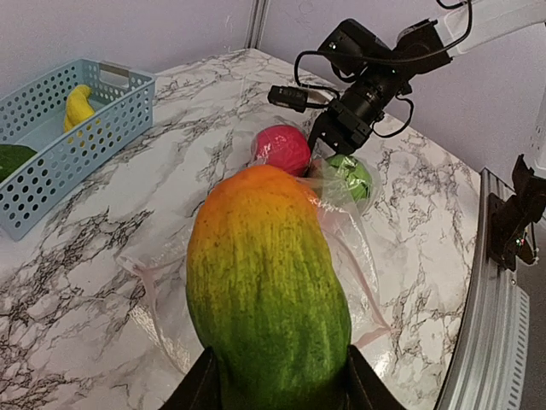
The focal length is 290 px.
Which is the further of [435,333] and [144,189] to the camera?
[144,189]

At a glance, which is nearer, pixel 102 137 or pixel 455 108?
pixel 102 137

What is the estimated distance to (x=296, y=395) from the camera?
0.070 m

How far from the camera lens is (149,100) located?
370mm

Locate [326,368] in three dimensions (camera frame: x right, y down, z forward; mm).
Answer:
(14, 45, 74)

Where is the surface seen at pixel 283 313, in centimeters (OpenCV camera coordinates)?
(0.2, 2.9, 7.8)

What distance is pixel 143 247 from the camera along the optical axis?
0.282m

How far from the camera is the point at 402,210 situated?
40.7 cm

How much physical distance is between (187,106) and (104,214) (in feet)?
0.860

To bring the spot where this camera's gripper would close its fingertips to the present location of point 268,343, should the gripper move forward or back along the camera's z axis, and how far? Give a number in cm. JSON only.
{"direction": "back", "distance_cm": 1.8}

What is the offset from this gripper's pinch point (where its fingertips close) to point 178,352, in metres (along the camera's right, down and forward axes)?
(-0.089, 0.072, 0.130)

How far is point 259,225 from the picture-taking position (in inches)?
3.65

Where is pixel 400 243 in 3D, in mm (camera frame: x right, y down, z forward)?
(164, 45, 361)

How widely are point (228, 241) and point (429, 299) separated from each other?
1.032 feet

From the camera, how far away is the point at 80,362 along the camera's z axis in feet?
0.624

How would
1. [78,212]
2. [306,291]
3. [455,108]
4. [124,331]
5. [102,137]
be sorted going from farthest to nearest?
[455,108]
[102,137]
[78,212]
[124,331]
[306,291]

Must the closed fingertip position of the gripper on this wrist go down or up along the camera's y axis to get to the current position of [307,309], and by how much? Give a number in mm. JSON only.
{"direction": "up", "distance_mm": 25}

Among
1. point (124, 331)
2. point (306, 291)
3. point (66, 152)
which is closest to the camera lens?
point (306, 291)

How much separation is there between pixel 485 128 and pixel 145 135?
2.305ft

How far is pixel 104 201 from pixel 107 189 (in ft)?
0.065

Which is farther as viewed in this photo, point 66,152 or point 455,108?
point 455,108

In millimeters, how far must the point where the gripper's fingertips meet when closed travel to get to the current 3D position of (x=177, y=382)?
170

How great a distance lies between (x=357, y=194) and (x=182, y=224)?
0.197 metres

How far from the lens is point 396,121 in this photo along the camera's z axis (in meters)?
0.610

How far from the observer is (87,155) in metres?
0.301

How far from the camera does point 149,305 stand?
244 millimetres
